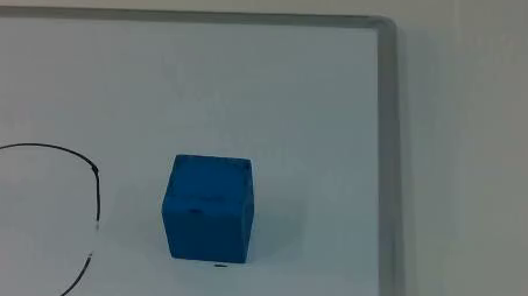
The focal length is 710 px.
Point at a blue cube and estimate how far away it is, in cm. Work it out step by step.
Position in the image: (206, 204)
Endpoints: (204, 260), (211, 156)
Apparent size = √((211 − 204)² + (260 − 156)²) = 104 px
Real size ≈ 6.8 cm
Distance = focal length × real size ÷ apparent size = 710 × 6.8 ÷ 104 = 46.4 cm
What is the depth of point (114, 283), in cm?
45.6
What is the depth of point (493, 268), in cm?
46.0
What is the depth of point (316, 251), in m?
0.468
